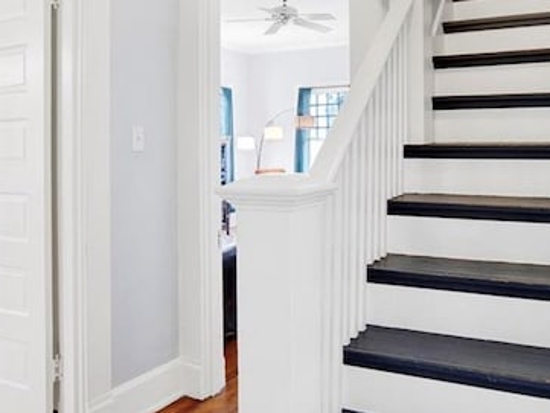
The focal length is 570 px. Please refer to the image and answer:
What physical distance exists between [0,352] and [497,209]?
7.64ft

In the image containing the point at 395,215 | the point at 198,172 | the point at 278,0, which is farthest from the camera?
the point at 278,0

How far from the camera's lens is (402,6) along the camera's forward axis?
7.27 feet

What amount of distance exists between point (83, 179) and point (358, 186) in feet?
4.27

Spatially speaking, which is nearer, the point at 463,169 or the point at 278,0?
the point at 463,169

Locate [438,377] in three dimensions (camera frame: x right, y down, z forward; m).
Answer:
(0.46, 0.48, 1.61)

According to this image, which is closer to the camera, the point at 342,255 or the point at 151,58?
the point at 342,255

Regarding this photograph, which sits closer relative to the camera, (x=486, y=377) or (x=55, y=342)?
(x=486, y=377)

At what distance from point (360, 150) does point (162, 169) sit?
1.41 meters

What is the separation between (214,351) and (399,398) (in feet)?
5.04

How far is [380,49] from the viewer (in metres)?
1.98

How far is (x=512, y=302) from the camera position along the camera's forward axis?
1684 mm

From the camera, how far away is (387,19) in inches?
84.4

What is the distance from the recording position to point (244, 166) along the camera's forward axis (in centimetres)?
843

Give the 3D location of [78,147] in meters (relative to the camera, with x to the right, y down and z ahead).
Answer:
(-0.82, -0.26, 2.53)

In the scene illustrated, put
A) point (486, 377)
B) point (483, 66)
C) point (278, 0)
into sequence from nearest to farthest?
point (486, 377)
point (483, 66)
point (278, 0)

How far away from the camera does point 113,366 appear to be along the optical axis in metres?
2.75

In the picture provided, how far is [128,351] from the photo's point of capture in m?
2.82

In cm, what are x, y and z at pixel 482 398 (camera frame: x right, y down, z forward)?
(57, 53, 156)

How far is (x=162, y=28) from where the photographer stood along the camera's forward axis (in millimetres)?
2887

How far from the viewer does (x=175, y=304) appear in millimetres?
3071

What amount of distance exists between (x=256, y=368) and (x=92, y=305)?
133 cm

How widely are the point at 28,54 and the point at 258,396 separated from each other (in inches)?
75.4
